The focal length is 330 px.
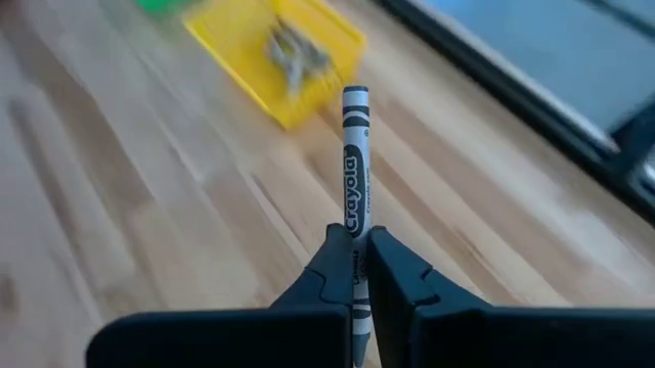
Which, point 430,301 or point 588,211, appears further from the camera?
point 588,211

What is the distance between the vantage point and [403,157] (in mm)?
311

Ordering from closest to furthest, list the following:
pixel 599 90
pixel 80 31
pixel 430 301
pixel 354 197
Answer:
pixel 430 301
pixel 354 197
pixel 599 90
pixel 80 31

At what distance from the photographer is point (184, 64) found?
37.7cm

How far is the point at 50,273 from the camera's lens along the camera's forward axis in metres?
0.305

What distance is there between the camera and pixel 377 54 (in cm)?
35.5

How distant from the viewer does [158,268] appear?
0.975 ft

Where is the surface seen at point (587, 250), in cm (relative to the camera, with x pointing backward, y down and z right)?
(-26.7, 5.4, 20.6)

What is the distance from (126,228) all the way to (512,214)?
353 millimetres

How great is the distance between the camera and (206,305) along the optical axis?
282 mm

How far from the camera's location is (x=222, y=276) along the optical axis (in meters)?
0.289

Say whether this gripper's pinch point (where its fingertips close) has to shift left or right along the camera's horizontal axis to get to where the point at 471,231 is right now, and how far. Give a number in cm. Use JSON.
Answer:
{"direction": "right", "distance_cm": 10.6}

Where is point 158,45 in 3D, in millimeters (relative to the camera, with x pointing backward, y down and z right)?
(-391, -166, -210)

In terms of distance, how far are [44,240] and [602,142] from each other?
1.694 feet

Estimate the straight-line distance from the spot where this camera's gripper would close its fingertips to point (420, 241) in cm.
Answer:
18.7

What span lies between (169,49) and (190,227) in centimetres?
22.2

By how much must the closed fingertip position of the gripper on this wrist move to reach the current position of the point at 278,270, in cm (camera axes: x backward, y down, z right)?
(-17.7, 5.6, -5.8)

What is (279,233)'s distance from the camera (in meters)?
0.298

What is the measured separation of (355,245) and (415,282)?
24mm

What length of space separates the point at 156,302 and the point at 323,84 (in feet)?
0.800

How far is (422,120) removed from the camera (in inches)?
12.71

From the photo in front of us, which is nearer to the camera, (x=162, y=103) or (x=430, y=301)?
(x=430, y=301)

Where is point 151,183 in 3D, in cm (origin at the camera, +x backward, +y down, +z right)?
(-32.8, -0.1, -18.1)

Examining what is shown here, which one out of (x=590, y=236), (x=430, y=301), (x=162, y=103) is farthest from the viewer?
(x=162, y=103)

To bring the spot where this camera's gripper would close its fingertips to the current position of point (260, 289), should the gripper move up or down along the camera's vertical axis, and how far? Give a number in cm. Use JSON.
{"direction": "down", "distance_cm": 7.1}

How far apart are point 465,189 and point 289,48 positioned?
233 mm

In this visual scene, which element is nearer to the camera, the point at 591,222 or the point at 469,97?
the point at 591,222
